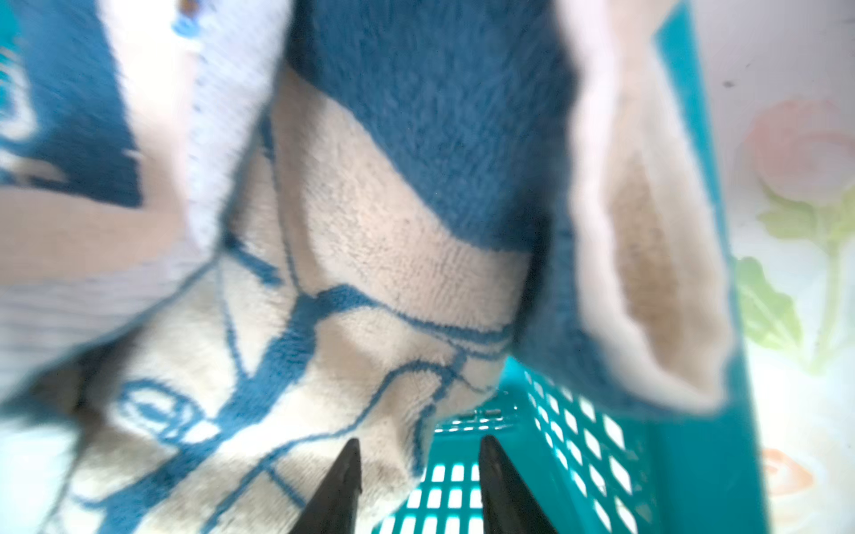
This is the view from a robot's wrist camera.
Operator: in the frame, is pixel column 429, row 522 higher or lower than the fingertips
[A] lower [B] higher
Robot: A
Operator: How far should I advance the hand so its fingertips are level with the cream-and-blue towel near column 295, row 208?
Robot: 13 mm.
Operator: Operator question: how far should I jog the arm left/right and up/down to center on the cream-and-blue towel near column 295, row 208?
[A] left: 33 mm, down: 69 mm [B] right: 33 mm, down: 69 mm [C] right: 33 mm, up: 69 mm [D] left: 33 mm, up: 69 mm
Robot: D
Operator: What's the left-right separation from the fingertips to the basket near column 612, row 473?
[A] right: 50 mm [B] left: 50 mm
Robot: A
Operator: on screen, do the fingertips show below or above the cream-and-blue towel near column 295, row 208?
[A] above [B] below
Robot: B
